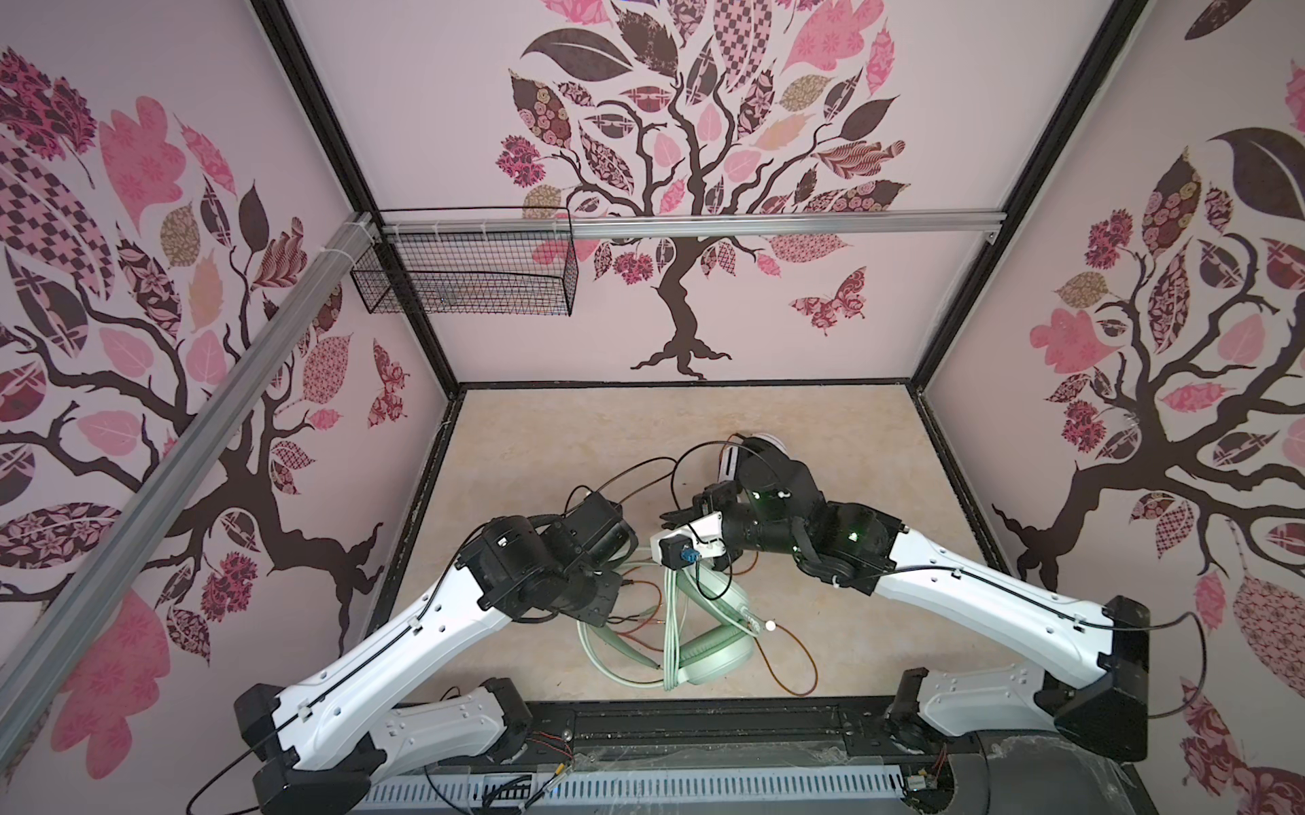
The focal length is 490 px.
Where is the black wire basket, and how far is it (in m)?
(455, 252), 0.945 m
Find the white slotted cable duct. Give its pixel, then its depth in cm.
(471, 790), 71.5 cm
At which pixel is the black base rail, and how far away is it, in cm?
(811, 730), 77.4 cm
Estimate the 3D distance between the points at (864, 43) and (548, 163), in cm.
53.2
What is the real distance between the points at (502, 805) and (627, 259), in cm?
95.9
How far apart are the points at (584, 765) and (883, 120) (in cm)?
112.7
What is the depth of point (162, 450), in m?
0.55
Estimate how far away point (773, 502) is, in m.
0.51
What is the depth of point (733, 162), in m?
0.87
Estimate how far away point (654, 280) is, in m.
1.06
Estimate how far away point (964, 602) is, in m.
0.45
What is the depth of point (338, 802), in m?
0.43
